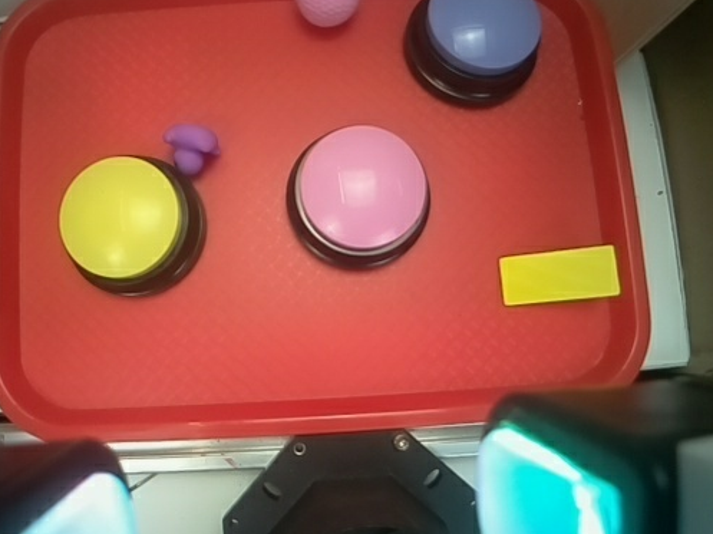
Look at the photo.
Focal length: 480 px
10 mm wide hole, the wedge pass or not No.
Looking at this photo, what's the depth of the yellow button, in millimetres? Reply in plain English. 262 mm from the camera.
What's the span of the wedge along its longest direction, in millimetres? Reply in plain English. Estimated 67 mm.
Estimate the true distance between the wedge near (561,274) and the yellow button near (124,221). Give it in millimetres. Reply in plain English. 259 mm or so.
distance camera the wedge
Give it in millimetres. Reply in plain English. I'd say 284 mm.
